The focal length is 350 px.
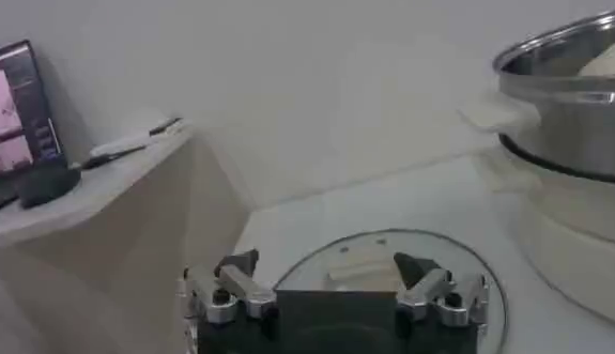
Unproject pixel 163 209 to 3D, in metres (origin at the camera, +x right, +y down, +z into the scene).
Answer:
(-0.325, 0.072, 0.796)

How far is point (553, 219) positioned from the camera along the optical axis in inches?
12.29

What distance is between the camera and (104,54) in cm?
67.2

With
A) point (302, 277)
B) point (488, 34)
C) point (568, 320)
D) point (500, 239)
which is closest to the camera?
point (568, 320)

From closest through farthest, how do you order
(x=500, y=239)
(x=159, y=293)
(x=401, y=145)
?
(x=500, y=239)
(x=401, y=145)
(x=159, y=293)

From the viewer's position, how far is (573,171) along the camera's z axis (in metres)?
0.263

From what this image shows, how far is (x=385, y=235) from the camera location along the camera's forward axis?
1.706 feet

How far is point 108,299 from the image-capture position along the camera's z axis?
921mm

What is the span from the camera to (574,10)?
557 millimetres

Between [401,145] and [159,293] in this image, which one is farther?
[159,293]

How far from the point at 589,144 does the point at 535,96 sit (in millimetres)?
51

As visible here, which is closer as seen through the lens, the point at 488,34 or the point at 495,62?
the point at 495,62

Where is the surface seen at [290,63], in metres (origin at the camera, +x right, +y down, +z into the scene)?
(-0.031, -0.207, 0.641)

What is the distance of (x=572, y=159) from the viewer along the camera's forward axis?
26.2 centimetres

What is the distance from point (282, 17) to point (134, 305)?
2.616 ft

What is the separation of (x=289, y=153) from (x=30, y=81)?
1.682 feet

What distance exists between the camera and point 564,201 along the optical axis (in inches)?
11.26

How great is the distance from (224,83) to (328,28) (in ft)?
0.725

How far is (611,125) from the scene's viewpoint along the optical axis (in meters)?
0.229

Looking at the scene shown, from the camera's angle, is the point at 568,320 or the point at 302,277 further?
the point at 302,277

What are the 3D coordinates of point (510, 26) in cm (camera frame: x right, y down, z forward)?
(33.9, -25.1, 57.7)

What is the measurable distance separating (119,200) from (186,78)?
333 millimetres

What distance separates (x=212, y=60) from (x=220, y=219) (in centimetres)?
34.2
